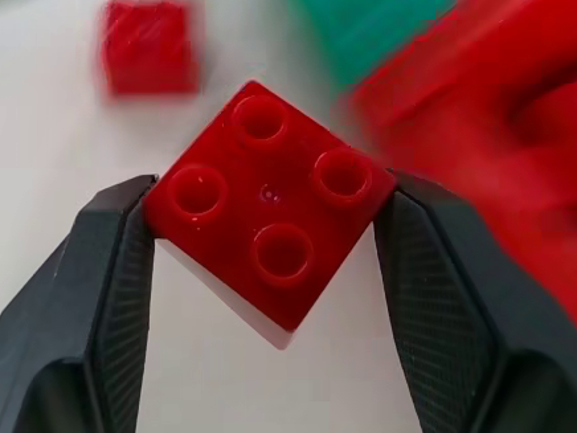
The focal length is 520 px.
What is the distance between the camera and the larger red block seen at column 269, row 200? 8.6 centimeters
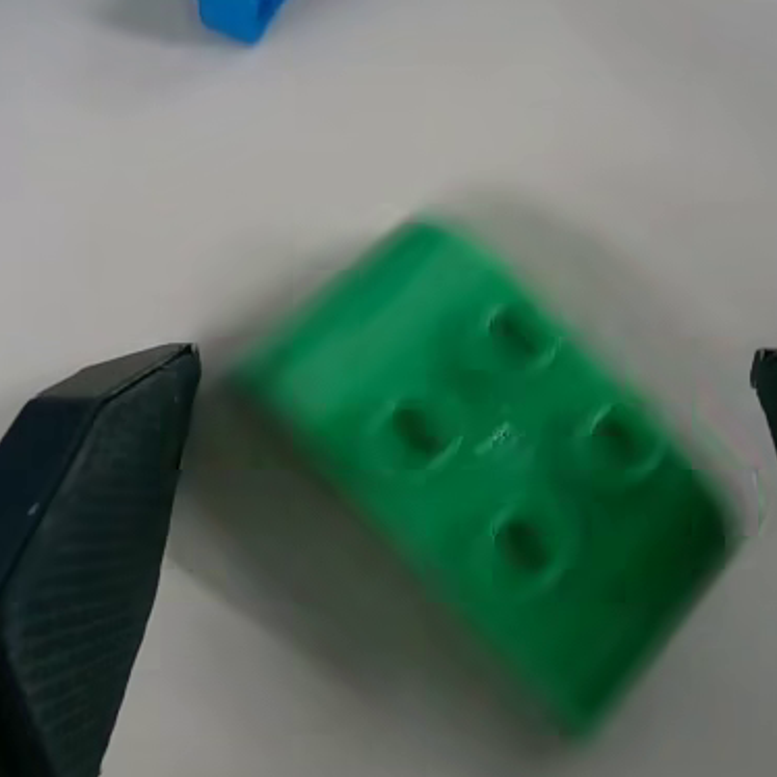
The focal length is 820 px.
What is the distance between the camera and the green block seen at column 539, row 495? 9.2 centimeters
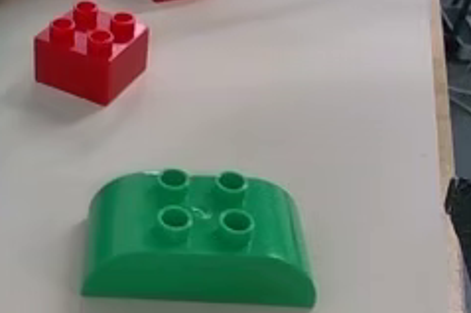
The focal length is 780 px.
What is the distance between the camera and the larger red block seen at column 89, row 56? 27.7 centimeters
